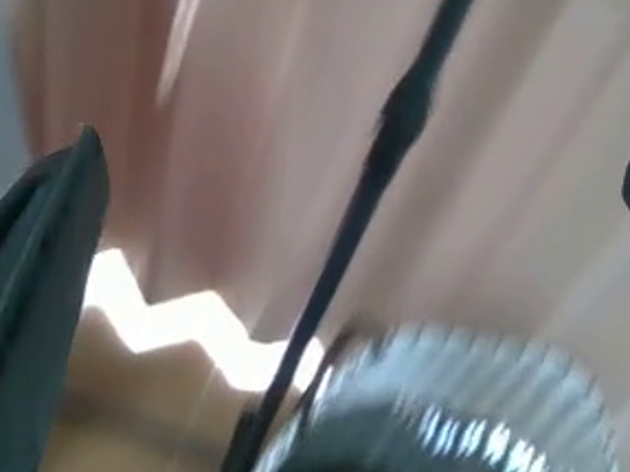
When you look at this picture and think about how far things are from the camera, which would you say is nearer, the point at x=143, y=332 or the point at x=497, y=361?
Answer:
the point at x=497, y=361
Q: distance between the point at x=113, y=104 and the point at x=271, y=176?
Answer:
roughly 24.3 cm
Please verify whether the lens is less than 40 cm from the point at x=130, y=47. Reply YES or NO.
Answer:
NO
Which has the larger distance to the camera, the point at x=117, y=251 or the point at x=396, y=398?
Answer:
the point at x=117, y=251
How much distance separates the camera from the point at x=113, y=104?
Answer:
roughly 98.4 cm
how far away is the point at x=271, y=176 from the camera in this shot
Answer:
roughly 102.0 cm
